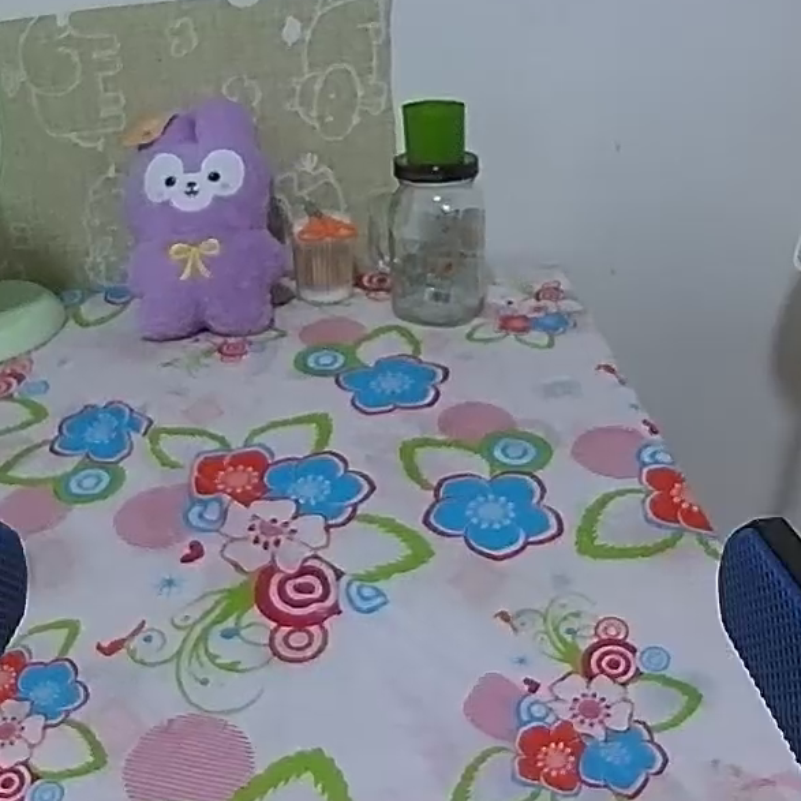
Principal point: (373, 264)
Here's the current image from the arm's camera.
- Find the green lid in the camera frame (x right, y down, z forward) and report its coordinates in mm.
= (51, -131, 670)
- What is the 3D position of the purple plush toy relative to the camera, given as x, y, z in mm with axes x right, y down, z forward?
= (-138, -18, 705)
